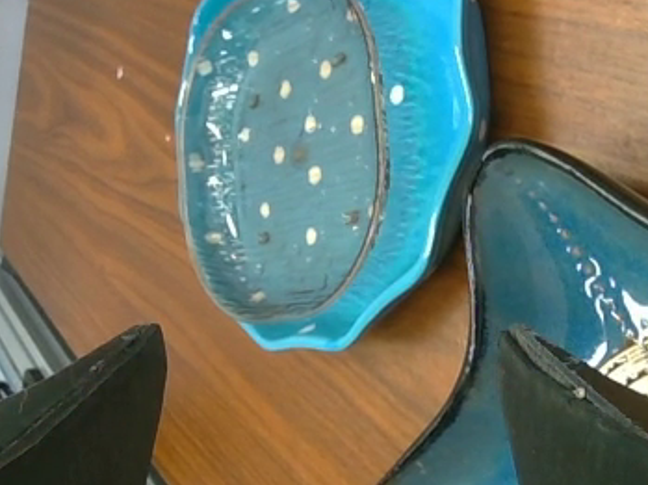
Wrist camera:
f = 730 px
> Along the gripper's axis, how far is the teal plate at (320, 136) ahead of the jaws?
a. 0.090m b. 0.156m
b.
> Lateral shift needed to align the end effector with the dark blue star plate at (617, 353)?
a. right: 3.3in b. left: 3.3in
a.
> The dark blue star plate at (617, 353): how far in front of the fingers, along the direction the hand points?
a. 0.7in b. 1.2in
b.
